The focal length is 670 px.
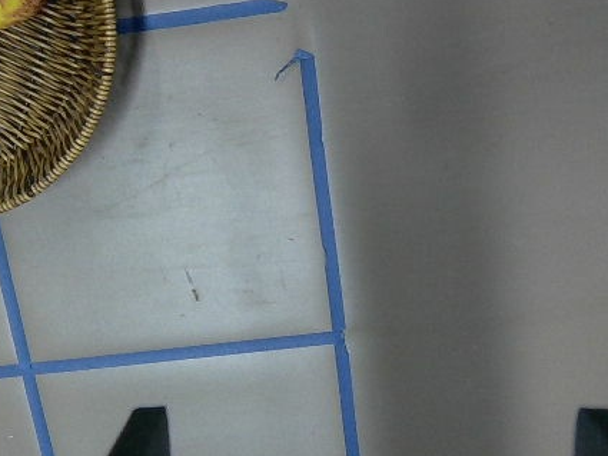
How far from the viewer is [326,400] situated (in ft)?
1.606

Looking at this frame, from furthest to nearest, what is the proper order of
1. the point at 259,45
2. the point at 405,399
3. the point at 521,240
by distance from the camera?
the point at 405,399 → the point at 521,240 → the point at 259,45

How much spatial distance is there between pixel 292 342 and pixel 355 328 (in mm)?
46

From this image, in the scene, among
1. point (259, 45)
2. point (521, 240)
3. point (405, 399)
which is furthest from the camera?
point (405, 399)

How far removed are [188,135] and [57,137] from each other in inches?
3.24

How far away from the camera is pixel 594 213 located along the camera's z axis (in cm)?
45.8

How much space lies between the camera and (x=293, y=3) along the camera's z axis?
1.379ft

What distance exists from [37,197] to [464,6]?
1.020ft

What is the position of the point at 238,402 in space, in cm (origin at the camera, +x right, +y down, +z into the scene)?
(-4.8, 12.7, 49.2)

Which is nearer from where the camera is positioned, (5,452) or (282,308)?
(282,308)

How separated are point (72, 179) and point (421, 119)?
0.239 meters

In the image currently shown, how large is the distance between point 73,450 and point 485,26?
42.4 cm

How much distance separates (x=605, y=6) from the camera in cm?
41.7

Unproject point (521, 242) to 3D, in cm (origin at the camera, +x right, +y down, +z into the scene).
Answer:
(14.9, 1.0, 45.7)

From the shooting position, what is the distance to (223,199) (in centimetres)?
45.6

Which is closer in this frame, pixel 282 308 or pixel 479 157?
pixel 479 157

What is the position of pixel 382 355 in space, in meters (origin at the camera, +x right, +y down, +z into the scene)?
(0.056, 0.091, 0.480)

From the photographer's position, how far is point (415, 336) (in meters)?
0.475

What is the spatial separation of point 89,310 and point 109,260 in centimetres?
4.1

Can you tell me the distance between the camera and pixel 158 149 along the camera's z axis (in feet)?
1.472

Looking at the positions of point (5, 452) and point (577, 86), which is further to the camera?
point (5, 452)

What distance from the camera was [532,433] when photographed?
0.493 metres

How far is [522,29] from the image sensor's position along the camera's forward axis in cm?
42.0
